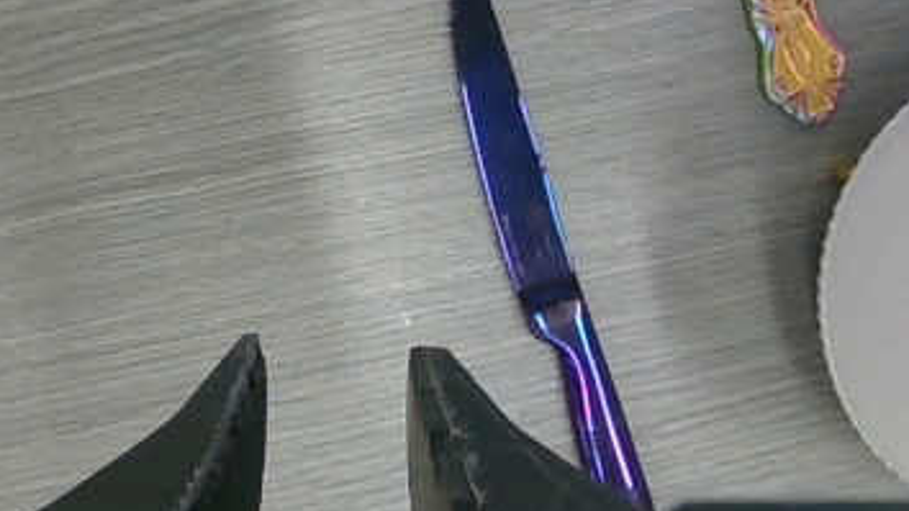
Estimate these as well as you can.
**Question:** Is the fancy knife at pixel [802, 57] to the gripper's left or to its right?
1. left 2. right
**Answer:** 2

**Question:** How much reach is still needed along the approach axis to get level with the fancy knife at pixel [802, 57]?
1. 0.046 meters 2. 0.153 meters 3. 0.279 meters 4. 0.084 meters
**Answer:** 2

